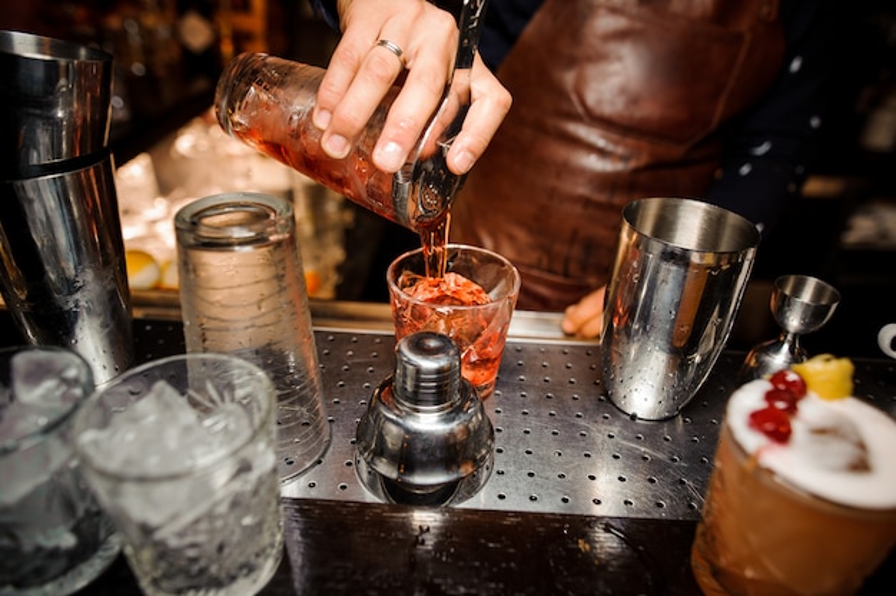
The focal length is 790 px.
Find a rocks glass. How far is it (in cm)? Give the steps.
Pixel: (460, 317)
Endpoints: (405, 252), (503, 353)
Apparent size = √((503 − 405)² + (353 − 252)²) = 141 px
Physical size ≈ 9.5 cm
Distance from the camera = focal length × physical size / apparent size = 790 × 9.5 / 141 = 53.2 cm
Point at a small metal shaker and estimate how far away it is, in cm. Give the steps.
Pixel: (425, 429)
Endpoints: (421, 505), (430, 333)
Apparent size = √((430 − 421)² + (505 − 333)²) = 172 px
Physical size ≈ 10.0 cm
Distance from the camera = focal length × physical size / apparent size = 790 × 10.0 / 172 = 45.9 cm
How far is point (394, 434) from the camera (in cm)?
45.6
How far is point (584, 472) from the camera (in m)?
0.50
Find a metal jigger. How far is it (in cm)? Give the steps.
Pixel: (795, 321)
Endpoints: (744, 381), (820, 280)
Apparent size = √((820 − 744)² + (381 − 280)²) = 126 px
Physical size ≈ 8.6 cm
Distance from the camera = focal length × physical size / apparent size = 790 × 8.6 / 126 = 53.9 cm
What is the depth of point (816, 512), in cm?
36.3
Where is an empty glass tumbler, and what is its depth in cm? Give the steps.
Pixel: (255, 310)
Endpoints: (215, 195), (312, 464)
Apparent size = √((312 − 215)² + (464 − 195)²) = 286 px
Physical size ≈ 16.5 cm
Distance from the camera = focal length × physical size / apparent size = 790 × 16.5 / 286 = 45.6 cm
